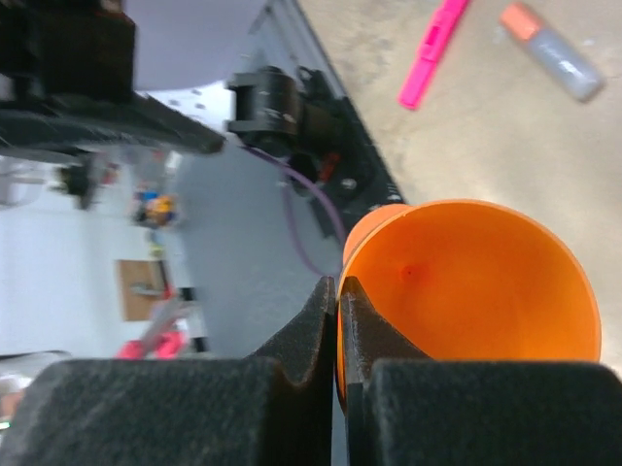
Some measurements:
Camera-to-point (502, 114) range, in millimetres? Leave out the unit. 394
Which lies at a shorter distance from the camera: point (610, 314) or point (190, 250)? point (610, 314)
Need depth of point (307, 40) from the camera. Use millimetres. Leave out the unit. 624
Tell me the distance from the viewpoint to point (437, 176). Use millimetres. Leave out the unit. 447
Depth to point (322, 314), please. Use millimetres. Leave out the unit. 104
please estimate depth for point (606, 60)
Use millimetres. Leave out the unit. 327
